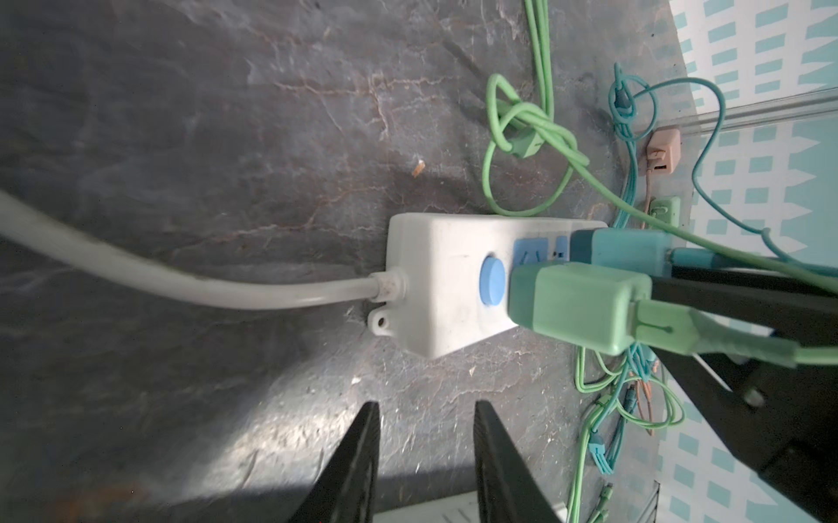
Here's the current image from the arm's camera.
(1) Relative to the plug located at column 664, row 144, which way is the white power strip located at column 440, row 247 in the photo: right or left?
Solution: Left.
(2) To reach the plug located at column 664, row 144, which way would the blue switch located at column 493, row 273 need to slide across the image, right or left?
Solution: Right.
(3) If someone slid the plug located at column 664, row 144 over to the white power strip located at column 440, row 247, would it travel up or down in the frame?
Solution: Down.
(4) Up or down: where is the plug located at column 664, row 144 in the image relative to the blue switch located at column 493, row 273?
Solution: Up.
(5) Does the gripper overshoot the blue switch located at column 493, row 273 with its fingertips when it advances 9 cm in its pointing direction? Yes or no?
Solution: Yes.
(6) The white power strip located at column 440, row 247 stays put; to reach it, must the plug located at column 664, row 144 move farther from the camera or closer to it?
Solution: Closer.
